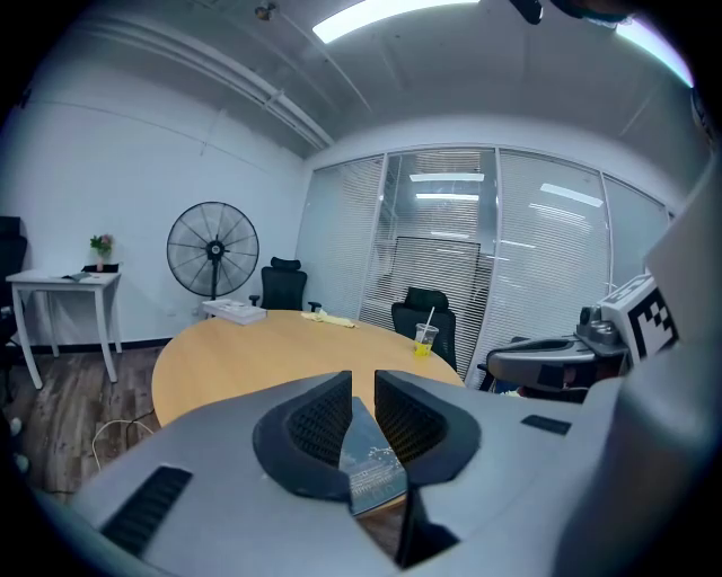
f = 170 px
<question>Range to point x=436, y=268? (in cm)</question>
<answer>135.6 centimeters</answer>
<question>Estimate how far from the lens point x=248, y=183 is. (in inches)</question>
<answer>62.4 inches</answer>
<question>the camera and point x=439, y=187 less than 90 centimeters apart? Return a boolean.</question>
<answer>False</answer>
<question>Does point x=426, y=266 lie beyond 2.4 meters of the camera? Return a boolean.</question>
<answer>False</answer>
